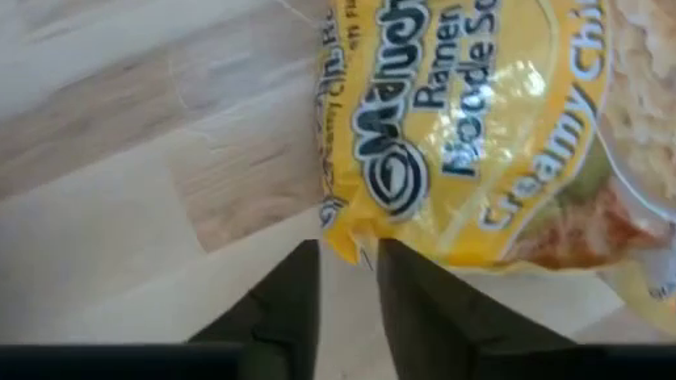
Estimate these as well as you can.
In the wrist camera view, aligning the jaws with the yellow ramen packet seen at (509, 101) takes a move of four centimetres right and four centimetres up.
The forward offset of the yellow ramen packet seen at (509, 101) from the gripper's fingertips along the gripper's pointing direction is one centimetre.
